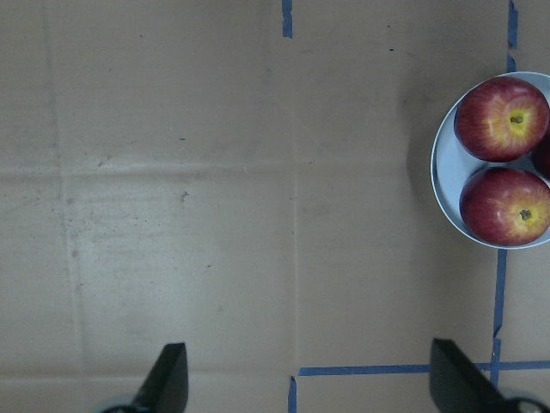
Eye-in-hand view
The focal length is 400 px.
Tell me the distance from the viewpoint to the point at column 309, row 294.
About 455mm
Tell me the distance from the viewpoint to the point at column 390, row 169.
About 436mm
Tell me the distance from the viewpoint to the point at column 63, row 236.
About 445mm
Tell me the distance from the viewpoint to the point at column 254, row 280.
About 452mm
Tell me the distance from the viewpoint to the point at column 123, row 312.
About 457mm
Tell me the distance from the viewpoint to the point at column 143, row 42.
About 417mm
